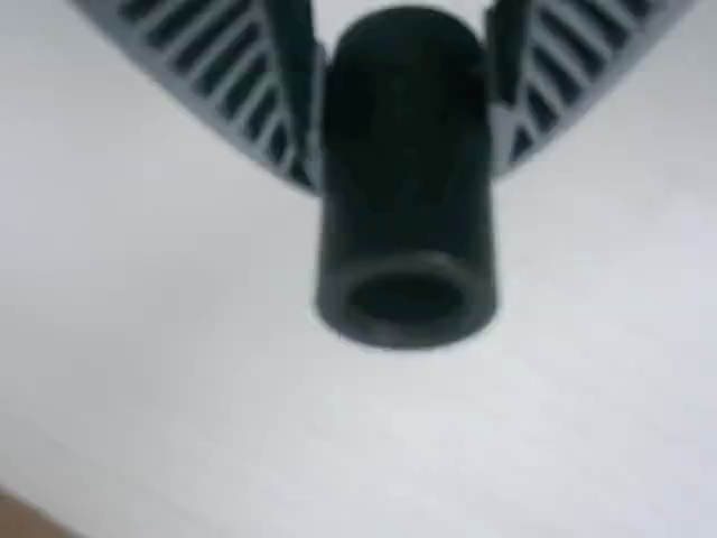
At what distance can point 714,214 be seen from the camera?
28.3 cm

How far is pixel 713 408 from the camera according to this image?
222mm
